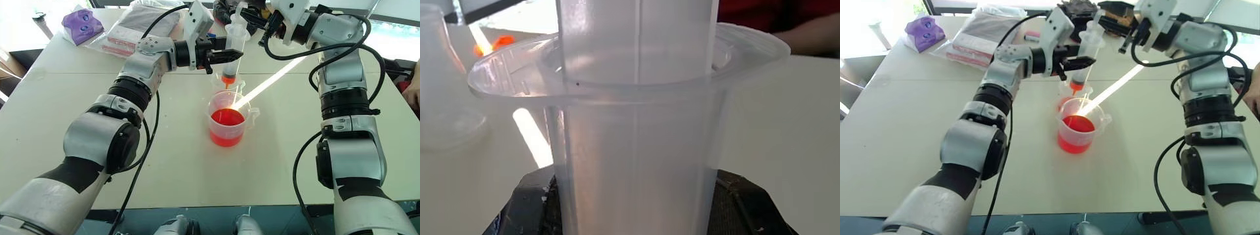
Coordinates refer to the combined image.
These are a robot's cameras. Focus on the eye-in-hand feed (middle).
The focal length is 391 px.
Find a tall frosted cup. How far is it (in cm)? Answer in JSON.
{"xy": [428, 76], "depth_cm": 38.2}
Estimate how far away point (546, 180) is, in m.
0.09
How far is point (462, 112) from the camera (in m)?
0.41
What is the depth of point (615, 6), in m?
0.07
